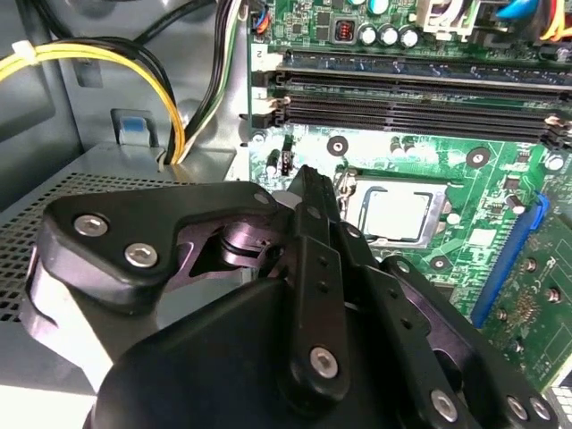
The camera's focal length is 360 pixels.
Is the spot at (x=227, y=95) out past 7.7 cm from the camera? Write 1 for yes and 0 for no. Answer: 1
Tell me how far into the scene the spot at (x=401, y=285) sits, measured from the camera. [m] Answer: 0.112 m
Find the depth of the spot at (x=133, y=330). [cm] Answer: 6.6 cm
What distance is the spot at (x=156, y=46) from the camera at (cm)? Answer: 18.4 cm
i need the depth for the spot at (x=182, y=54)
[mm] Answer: 185 mm
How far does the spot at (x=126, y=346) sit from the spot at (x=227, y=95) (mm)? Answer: 157 mm
